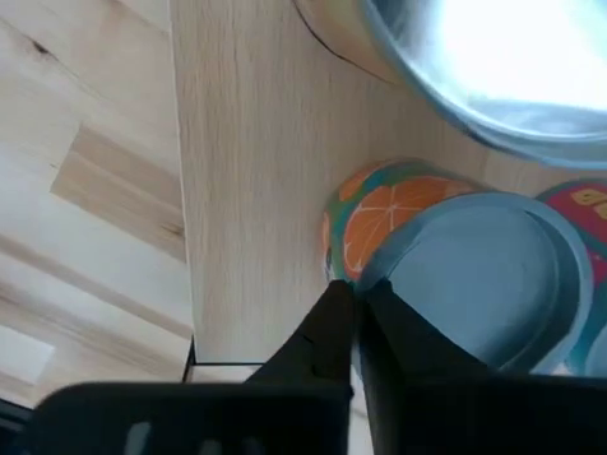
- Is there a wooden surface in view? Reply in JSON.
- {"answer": "yes"}
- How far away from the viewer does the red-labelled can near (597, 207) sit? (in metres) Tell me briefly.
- Measured from the camera, the red-labelled can near (597, 207) is 0.147 meters away.
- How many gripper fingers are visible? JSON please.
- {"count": 2}
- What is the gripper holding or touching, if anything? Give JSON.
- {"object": "rim of the round container with an orange-slice pattern"}
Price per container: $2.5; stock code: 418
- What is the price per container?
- $2.5 per container
